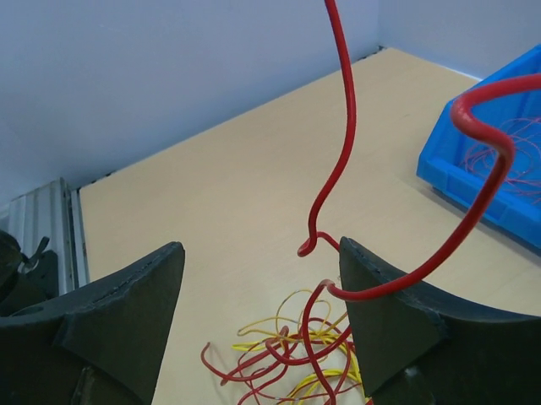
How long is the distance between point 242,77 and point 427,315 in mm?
674

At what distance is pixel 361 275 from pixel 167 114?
61.7 centimetres

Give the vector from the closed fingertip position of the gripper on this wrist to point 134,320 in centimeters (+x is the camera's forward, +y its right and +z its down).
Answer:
(-5.2, -3.5, 1.5)

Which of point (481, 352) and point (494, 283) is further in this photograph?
point (494, 283)

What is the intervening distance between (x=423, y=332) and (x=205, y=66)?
648 mm

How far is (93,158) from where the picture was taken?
635 mm

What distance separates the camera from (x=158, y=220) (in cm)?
49.9

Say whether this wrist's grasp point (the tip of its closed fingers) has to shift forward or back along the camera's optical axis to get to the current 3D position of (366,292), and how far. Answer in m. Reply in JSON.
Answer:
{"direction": "back", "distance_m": 0.044}

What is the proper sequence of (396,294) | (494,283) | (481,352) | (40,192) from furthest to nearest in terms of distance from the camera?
1. (40,192)
2. (494,283)
3. (396,294)
4. (481,352)

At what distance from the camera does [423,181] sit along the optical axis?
447 millimetres

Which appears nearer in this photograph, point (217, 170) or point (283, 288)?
point (283, 288)

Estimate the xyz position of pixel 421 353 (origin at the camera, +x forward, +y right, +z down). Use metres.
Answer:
(0.068, 0.031, 0.031)

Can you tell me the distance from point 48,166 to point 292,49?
0.525 metres

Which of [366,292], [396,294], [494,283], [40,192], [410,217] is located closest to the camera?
[396,294]

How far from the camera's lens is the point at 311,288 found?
374 millimetres

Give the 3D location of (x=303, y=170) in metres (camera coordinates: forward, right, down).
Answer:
(0.511, 0.048, -0.053)

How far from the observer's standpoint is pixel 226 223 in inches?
18.45

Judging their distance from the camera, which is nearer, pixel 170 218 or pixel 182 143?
pixel 170 218

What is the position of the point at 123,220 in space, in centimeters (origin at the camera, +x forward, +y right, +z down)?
(51.5, -23.0, 2.5)

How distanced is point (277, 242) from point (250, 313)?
0.098 meters

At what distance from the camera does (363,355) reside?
11.3 cm

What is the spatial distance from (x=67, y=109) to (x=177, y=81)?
0.194 metres

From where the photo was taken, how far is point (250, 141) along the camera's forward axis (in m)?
0.591

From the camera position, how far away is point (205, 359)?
1.122 ft

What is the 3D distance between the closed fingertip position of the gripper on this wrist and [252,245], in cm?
28.6

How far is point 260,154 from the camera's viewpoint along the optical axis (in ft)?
1.831

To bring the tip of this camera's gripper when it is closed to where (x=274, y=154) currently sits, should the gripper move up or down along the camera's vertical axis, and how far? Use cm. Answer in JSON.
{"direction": "up", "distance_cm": 10.1}
